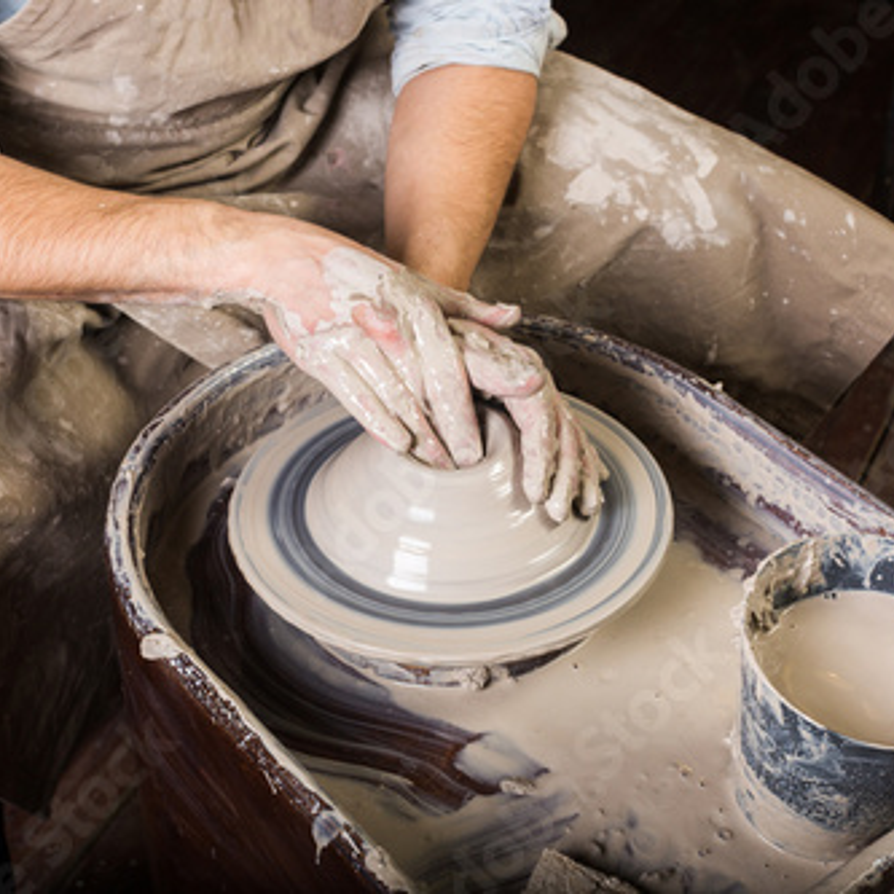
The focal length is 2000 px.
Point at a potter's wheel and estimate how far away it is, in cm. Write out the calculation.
Position in the image: (438, 546)
Opposite edges: (229, 535), (659, 557)
Size in the image = sqrt((659 - 229)^2 + (557 - 535)^2) = 431 px
Actual size: about 29.4 cm
Distance from the camera = focal length * actual size / size in the image = 2000 * 29.4 / 431 = 136.4 cm
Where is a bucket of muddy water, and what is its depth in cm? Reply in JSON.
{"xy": [857, 688], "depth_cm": 129.5}
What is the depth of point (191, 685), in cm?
125.2
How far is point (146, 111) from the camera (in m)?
1.557
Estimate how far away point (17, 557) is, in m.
1.496
